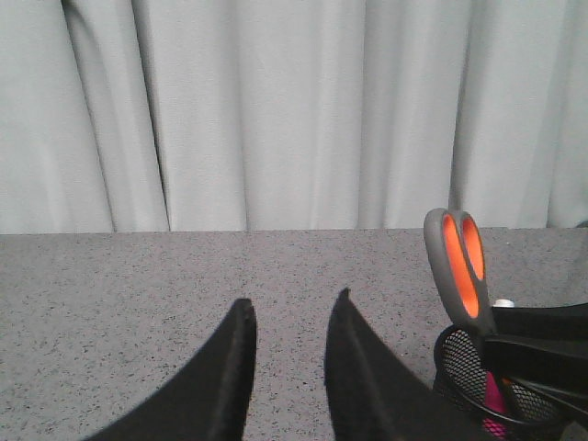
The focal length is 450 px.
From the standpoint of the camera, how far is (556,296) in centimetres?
52.2

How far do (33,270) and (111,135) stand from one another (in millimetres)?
182

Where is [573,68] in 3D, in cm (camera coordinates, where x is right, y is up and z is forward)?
(35.5, 17.0, 58.1)

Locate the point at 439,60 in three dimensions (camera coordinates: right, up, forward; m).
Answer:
(0.179, 0.175, 0.562)

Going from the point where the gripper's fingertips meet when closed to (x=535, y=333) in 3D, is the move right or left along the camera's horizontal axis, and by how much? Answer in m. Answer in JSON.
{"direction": "right", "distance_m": 0.150}

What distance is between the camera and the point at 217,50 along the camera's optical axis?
53.0cm

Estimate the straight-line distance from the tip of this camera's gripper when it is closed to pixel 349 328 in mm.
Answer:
21

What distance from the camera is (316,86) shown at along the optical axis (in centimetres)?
55.6

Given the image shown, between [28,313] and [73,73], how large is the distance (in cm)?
26.9

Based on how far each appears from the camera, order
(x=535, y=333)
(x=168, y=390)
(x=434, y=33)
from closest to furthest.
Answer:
(x=168, y=390) < (x=535, y=333) < (x=434, y=33)

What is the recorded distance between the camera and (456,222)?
278 millimetres

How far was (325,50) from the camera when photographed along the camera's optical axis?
0.525 m

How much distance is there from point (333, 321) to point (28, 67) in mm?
539

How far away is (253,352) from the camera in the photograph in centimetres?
10.1

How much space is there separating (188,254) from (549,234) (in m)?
0.506

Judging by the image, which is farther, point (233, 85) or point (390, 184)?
point (390, 184)

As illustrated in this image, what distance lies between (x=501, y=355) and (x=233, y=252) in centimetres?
37.3

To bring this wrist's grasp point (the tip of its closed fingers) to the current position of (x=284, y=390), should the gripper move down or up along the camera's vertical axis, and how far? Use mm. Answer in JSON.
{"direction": "down", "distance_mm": 127}

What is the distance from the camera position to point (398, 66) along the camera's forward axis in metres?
0.574

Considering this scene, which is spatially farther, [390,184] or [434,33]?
[390,184]

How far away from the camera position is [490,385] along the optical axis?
29.4 cm

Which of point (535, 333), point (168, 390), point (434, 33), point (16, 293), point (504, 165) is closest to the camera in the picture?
point (168, 390)

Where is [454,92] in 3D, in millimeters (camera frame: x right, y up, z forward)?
(207, 143, 592)

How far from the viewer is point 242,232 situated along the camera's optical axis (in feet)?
2.052

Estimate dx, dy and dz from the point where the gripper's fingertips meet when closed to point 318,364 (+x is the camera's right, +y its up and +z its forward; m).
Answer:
(0.022, -0.115, 0.298)

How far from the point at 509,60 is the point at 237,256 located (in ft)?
1.377
